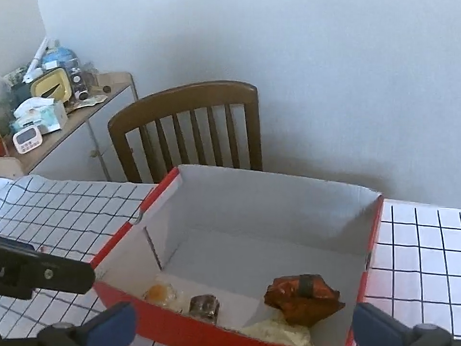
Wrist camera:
1. What would you say the width of the orange foil snack packet at pixel [305, 299] is? Round it.
0.06 metres
